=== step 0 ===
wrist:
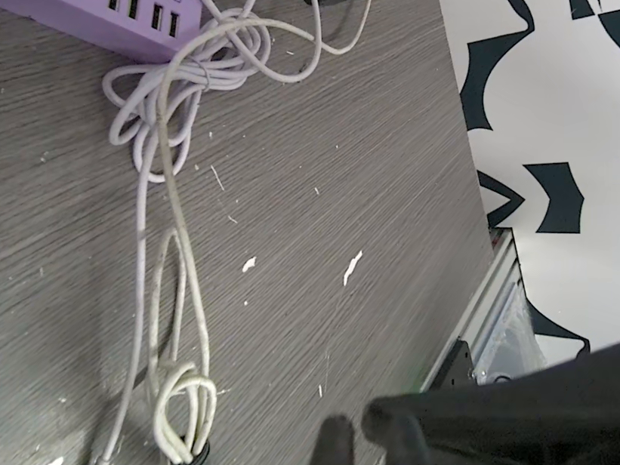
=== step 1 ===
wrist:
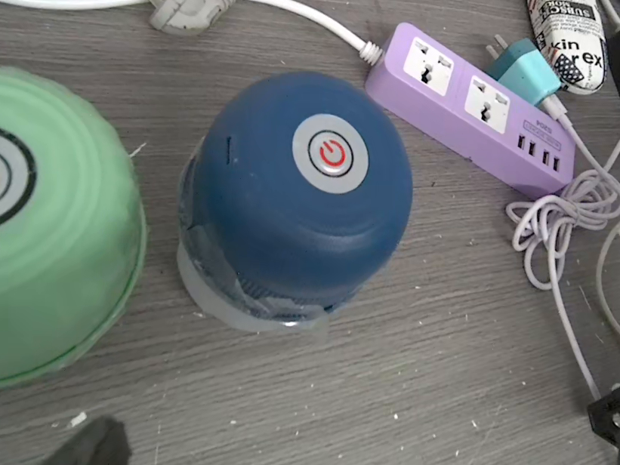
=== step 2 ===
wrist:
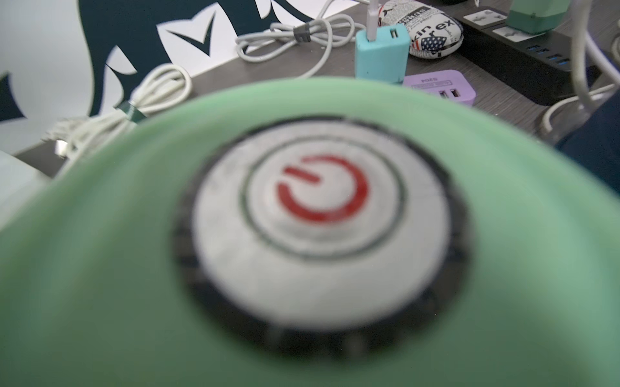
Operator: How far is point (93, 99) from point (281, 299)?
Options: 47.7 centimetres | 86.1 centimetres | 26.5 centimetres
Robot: 47.7 centimetres
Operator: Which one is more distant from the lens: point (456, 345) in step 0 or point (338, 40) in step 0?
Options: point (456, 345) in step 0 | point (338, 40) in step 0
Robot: point (456, 345) in step 0
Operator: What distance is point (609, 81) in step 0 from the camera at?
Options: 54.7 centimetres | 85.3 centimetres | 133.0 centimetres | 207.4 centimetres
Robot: 54.7 centimetres
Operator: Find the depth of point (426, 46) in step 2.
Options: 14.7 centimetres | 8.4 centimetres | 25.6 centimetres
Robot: 25.6 centimetres
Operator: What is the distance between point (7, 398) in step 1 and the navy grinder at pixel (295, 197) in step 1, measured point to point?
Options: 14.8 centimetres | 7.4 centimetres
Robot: 14.8 centimetres
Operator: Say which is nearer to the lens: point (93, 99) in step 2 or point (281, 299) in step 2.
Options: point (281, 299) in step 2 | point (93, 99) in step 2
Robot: point (281, 299) in step 2
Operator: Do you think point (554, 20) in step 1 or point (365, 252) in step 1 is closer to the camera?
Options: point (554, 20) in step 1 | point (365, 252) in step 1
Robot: point (365, 252) in step 1
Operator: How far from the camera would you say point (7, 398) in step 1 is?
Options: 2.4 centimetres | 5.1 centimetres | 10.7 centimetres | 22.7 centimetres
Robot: 22.7 centimetres
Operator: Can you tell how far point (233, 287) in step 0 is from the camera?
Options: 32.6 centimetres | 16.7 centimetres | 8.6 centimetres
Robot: 32.6 centimetres
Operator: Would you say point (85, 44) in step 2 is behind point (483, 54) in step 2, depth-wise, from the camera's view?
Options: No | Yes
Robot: Yes
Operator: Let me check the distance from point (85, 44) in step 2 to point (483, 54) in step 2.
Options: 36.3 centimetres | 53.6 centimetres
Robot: 53.6 centimetres
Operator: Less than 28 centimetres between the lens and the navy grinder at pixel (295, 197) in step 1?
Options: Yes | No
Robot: Yes
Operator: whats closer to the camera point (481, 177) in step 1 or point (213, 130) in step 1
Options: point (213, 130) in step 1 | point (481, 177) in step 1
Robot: point (213, 130) in step 1
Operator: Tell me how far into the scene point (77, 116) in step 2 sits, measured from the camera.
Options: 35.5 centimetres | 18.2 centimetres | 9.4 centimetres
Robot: 35.5 centimetres
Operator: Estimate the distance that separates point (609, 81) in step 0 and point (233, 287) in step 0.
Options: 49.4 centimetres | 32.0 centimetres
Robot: 49.4 centimetres
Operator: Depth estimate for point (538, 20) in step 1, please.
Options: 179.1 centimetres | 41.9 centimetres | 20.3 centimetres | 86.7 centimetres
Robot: 41.9 centimetres
